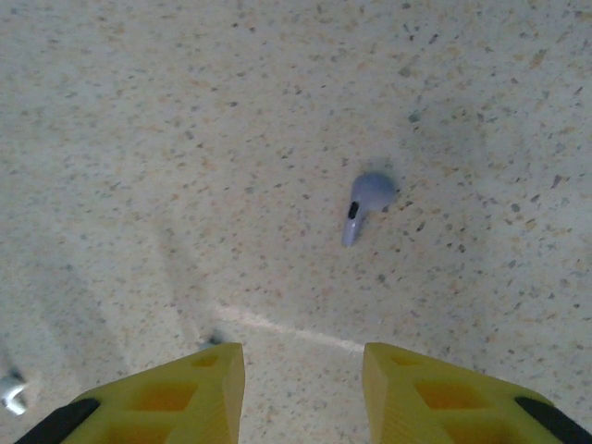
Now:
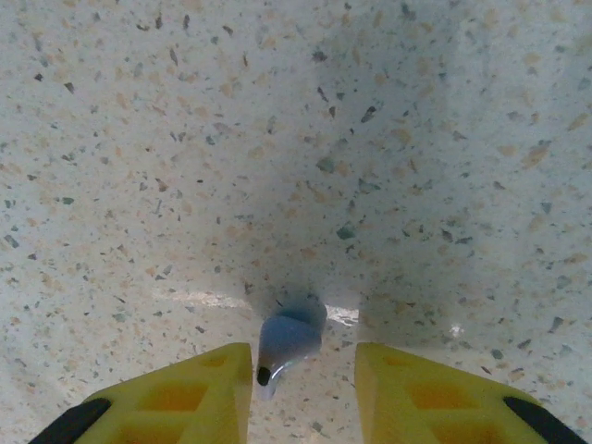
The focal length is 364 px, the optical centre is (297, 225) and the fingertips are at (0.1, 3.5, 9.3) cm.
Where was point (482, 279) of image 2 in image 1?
[504, 148]
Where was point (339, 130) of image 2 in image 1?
[414, 49]
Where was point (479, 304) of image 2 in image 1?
[502, 167]
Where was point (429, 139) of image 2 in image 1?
[470, 52]
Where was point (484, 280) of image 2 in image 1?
[505, 149]
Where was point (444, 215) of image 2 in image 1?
[479, 102]
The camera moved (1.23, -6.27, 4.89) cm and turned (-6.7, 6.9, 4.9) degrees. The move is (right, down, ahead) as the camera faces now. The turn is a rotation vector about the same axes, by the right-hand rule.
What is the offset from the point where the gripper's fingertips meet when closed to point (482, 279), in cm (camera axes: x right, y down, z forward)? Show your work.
In image 1: (504, 148)
Lens distortion: small
Without the rotation = (504, 148) rotated by (6.7, -6.9, -4.9) degrees = (447, 93)
Shift in y = 93 - 279 = -186 px
Pixels from centre = 93 - 225 = -132 px
Depth = (focal length × move down - pixels from centre × move ahead) / shift = (364 × (-6.27) - (-132) × 4.89) / (-186) = (-2282.28 - (-645.48)) / (-186) = -1636.8 / (-186) = 8.8 cm
Right of the camera = (x - centre x) × depth / focal length = (482 - 297) × 8.8 / 364 = 4.5 cm
Down from the camera = (y - centre y) × depth / focal length = (279 - 225) × 8.8 / 364 = 1.3 cm
From the fingertips = (right, down, depth) - fingertips = (4.5, 1.3, 8.8) - (0.1, 3.5, 9.3) = (4.4, -2.2, -0.5) cm
Would closing now pinch that exact spot? no
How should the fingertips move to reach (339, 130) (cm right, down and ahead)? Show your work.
In image 1: (414, 49)
Lens distortion: small
Without the rotation = (414, 49) rotated by (6.7, -6.9, -4.9) degrees = (356, -9)
Shift in y = -9 - 130 = -139 px
Pixels from centre = -9 - 225 = -234 px
Depth = (focal length × move down - pixels from centre × move ahead) / shift = (364 × (-6.27) - (-234) × 4.89) / (-139) = (-2282.28 - (-1144.26)) / (-139) = -1138.02 / (-139) = 8.2 cm
Right of the camera = (x - centre x) × depth / focal length = (339 - 297) × 8.2 / 364 = 0.9 cm
Down from the camera = (y - centre y) × depth / focal length = (130 - 225) × 8.2 / 364 = -2.1 cm
From the fingertips = (right, down, depth) - fingertips = (0.9, -2.1, 8.2) - (0.1, 3.5, 9.3) = (0.8, -5.6, -1.1) cm
Would closing now pinch that exact spot? no
